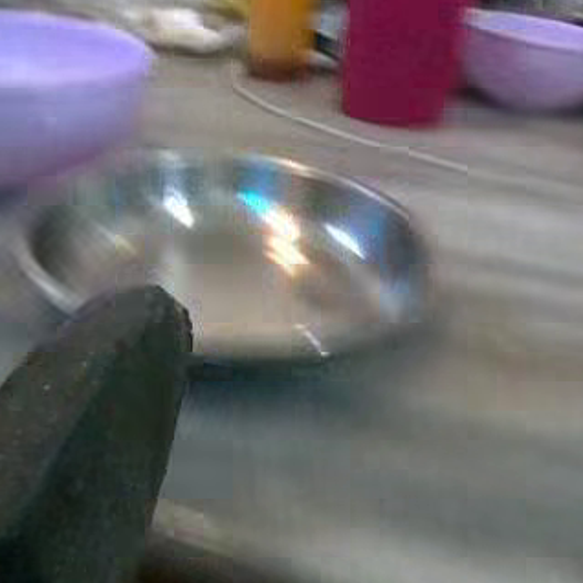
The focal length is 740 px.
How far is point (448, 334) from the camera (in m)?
0.28
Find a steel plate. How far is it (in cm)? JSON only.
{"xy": [224, 246], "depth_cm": 30.4}
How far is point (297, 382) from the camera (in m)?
0.25
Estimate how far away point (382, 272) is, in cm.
30.6
